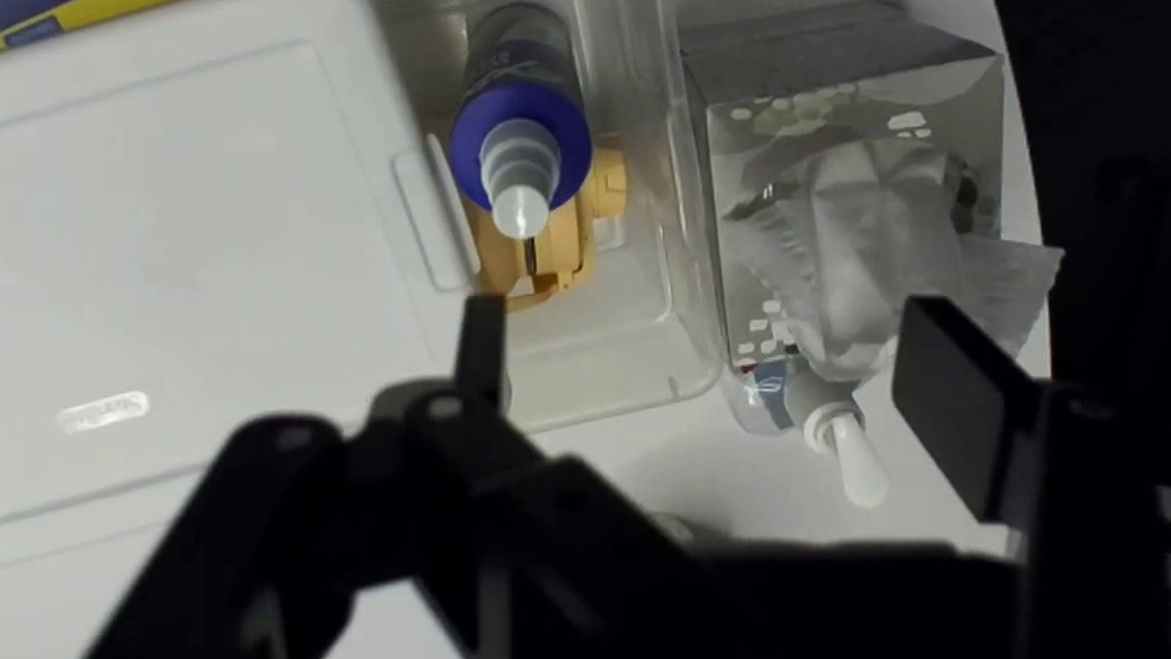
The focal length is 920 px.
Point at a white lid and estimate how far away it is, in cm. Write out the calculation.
Pixel: (94, 250)
Endpoints: (4, 54), (140, 525)
Size in pixels = √((140 − 4)² + (525 − 54)²) = 490 px
Actual size ≈ 19.9 cm
Depth = focal length × actual size / size in pixels = 920 × 19.9 / 490 = 37.4 cm
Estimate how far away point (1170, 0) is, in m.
1.296
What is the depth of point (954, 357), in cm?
14.1
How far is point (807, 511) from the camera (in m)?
0.557
